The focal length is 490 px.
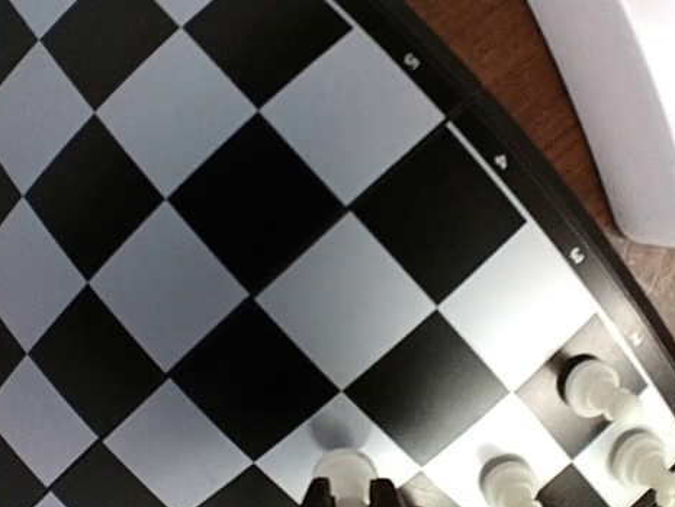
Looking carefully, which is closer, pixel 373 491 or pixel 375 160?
pixel 373 491

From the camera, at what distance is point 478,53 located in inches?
5.02

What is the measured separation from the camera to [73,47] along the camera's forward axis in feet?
0.371

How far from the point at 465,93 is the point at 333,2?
4.0 centimetres

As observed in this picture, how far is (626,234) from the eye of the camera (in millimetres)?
127

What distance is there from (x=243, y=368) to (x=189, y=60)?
7.9 cm

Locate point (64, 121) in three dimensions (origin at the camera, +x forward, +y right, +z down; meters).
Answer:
(0.115, -0.074, -0.035)

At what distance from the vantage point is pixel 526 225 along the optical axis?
11.6cm

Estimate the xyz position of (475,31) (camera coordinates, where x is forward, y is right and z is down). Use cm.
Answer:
(12.7, 3.9, -6.4)

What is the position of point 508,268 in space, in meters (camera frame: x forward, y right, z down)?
(0.117, 0.043, 0.004)

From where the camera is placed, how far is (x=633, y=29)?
0.086 m

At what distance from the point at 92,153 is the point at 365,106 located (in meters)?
0.071

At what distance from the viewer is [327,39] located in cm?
11.3

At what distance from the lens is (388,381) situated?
0.119m

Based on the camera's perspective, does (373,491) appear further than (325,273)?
No

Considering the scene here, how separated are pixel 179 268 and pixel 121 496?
7.3 cm

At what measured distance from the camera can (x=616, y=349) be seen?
118 millimetres

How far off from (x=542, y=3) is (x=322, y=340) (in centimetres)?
11.0

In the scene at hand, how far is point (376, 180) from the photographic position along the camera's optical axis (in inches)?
4.54

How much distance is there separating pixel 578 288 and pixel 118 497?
143 millimetres
